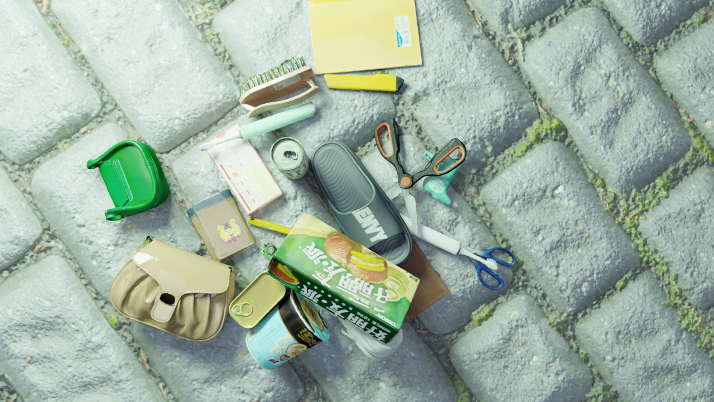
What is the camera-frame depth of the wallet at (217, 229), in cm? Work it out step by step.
Edges: (206, 198), (234, 253)
True size across the view ≈ 11.4 cm
Apparent size = √((234 - 206)² + (253 - 198)²) = 62 px
Focal length ≈ 510 px
Depth = focal length × true size / apparent size = 510 × 11.4 / 62 = 93.8 cm
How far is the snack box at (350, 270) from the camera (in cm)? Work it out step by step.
Edges: (264, 245), (402, 325)
True size across the view ≈ 26.9 cm
Apparent size = √((402 - 264)² + (325 - 245)²) = 160 px
Depth = focal length × true size / apparent size = 510 × 26.9 / 160 = 85.7 cm
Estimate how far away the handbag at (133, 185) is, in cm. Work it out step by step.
Edges: (117, 143), (143, 212)
True size across the view ≈ 13.2 cm
Apparent size = √((143 - 117)² + (212 - 143)²) = 74 px
Depth = focal length × true size / apparent size = 510 × 13.2 / 74 = 91.0 cm
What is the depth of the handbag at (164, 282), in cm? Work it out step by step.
Edges: (117, 273), (228, 314)
True size across the view ≈ 20.7 cm
Apparent size = √((228 - 117)² + (314 - 273)²) = 118 px
Depth = focal length × true size / apparent size = 510 × 20.7 / 118 = 89.5 cm
